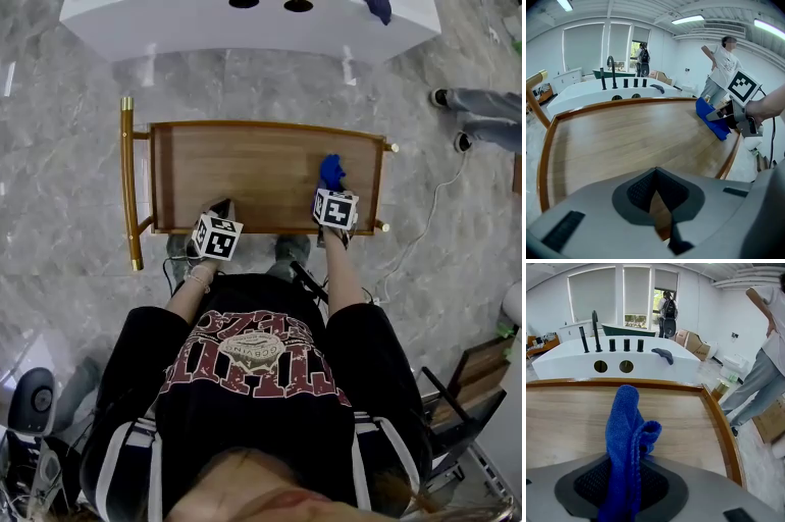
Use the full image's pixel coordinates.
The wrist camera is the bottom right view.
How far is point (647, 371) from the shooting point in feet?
2.579

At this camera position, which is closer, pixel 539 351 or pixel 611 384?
pixel 611 384

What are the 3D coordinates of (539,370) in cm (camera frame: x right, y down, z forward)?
(-98.6, -25.6, 48.0)

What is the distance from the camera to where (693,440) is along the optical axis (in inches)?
5.43

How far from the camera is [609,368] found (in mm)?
694

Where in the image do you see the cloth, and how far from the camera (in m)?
(626, 436), 0.086 m

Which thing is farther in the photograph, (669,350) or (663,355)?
(669,350)

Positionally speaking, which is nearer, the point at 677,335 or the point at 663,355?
the point at 663,355

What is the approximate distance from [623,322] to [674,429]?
376.6cm

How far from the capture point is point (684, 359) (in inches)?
30.69

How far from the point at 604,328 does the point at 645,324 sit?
6.128 feet

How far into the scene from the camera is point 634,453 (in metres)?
0.078

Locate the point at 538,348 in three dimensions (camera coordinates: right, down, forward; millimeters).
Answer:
(-3596, -1695, 1670)

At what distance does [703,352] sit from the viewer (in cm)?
274.8

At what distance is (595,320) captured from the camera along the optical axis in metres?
0.500

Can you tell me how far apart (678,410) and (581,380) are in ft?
0.644

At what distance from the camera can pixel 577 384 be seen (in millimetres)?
160

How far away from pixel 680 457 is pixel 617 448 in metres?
0.087
